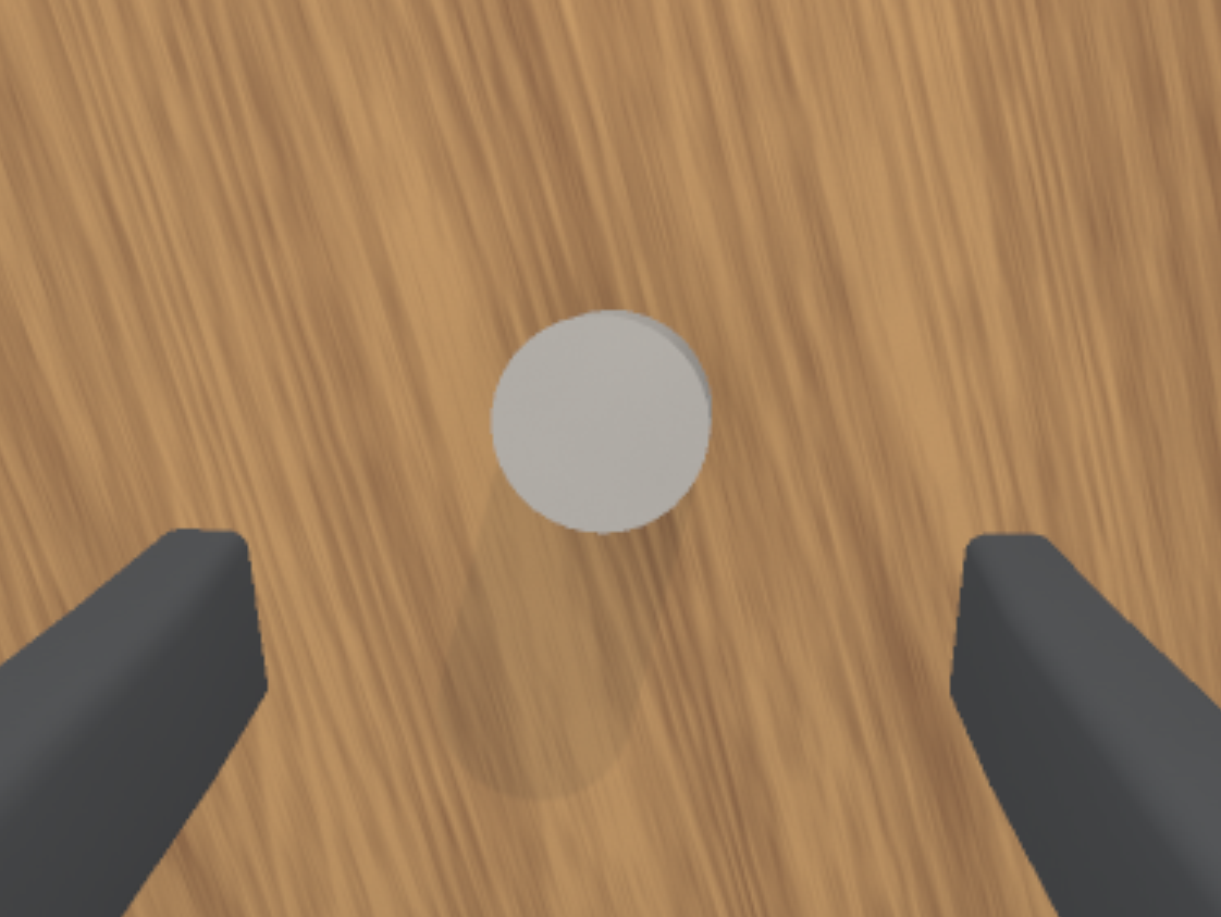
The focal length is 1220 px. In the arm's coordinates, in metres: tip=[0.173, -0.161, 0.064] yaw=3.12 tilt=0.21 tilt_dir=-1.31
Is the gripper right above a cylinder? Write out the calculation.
Cylinder: pixel (602, 422)
Spot straight below the gripper: (652, 495)
Offset right in the image ≈ -0.007 m
Offset up in the image ≈ 0.011 m
Image right, in the arm's axes = (cos(yaw), sin(yaw)) = (cos(3.12), sin(3.12)) = (-1.000, 0.022)
Image up, in the arm's axes = (-sin(yaw), cos(yaw)) = (-0.022, -1.000)
Move = offset right × image right + offset up × image up = -0.007 × (-1.000, 0.022) + 0.011 × (-0.022, -1.000) = (0.007, -0.011) m
New position = tip + move = (0.173, -0.161) + (0.007, -0.011) = (0.180, -0.172) m
Length of the move = √(0.007² + (-0.011)²) = 0.013 m
Lined up (within 0.02 m)? 0.013 < 0.02, so yes
